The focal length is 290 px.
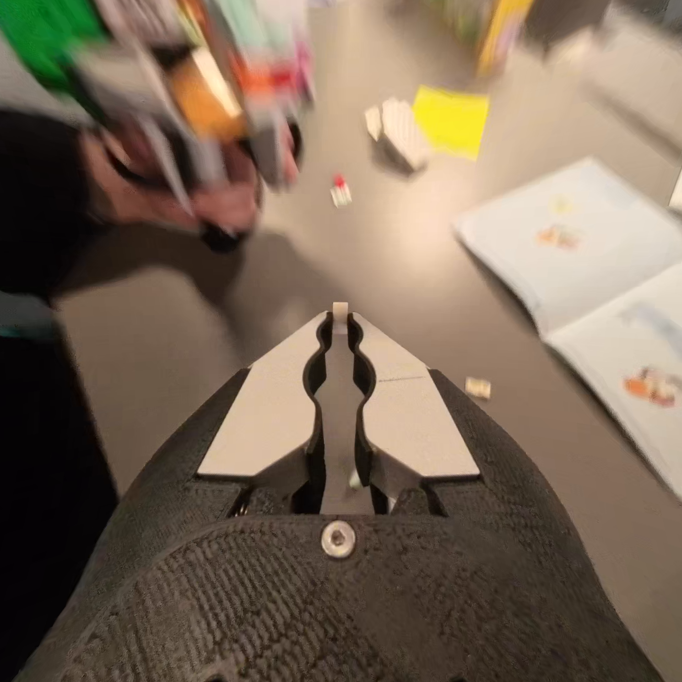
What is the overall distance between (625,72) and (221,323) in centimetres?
54.9

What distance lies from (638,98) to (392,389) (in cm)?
49.9

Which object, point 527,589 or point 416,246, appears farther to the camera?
point 416,246

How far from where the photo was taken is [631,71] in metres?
0.345

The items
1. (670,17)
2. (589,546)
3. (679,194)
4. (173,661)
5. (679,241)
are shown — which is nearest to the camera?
(173,661)

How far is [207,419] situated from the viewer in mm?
78

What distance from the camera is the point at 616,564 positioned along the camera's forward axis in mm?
170

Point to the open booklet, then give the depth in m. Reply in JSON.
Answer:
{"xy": [590, 258], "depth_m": 0.243}

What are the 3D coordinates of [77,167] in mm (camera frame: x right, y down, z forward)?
(-190, -125, 207)

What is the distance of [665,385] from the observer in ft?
0.662

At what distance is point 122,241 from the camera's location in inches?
10.05

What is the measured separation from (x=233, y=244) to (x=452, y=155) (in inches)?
9.49

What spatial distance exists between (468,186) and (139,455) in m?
0.358

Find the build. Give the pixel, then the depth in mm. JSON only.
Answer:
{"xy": [207, 102], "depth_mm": 92}

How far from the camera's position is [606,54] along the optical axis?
0.358m

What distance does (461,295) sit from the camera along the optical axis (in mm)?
238

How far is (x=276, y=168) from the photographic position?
15.3cm

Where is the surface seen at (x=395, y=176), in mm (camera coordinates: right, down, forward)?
(55, -163, 285)

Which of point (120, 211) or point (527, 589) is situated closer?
point (527, 589)
